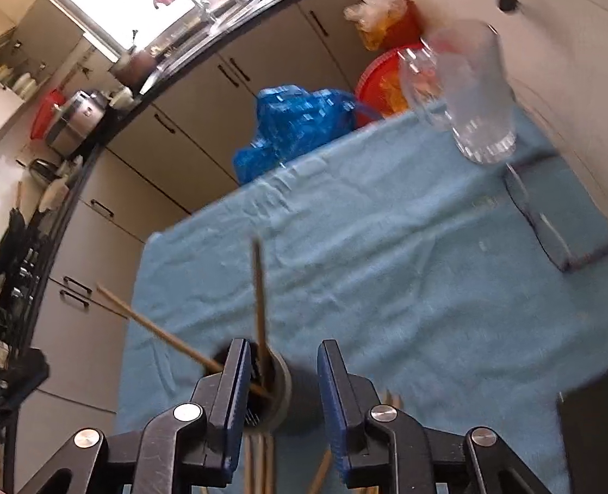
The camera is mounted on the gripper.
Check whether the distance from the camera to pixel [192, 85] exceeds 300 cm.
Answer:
no
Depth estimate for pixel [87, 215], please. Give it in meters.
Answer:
approximately 1.151 m
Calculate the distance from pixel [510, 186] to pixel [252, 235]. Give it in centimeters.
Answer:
approximately 34.8 cm
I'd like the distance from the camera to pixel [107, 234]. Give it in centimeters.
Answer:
approximately 122.5 cm
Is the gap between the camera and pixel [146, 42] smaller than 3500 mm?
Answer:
yes
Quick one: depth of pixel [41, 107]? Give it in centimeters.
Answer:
approximately 129.7 cm
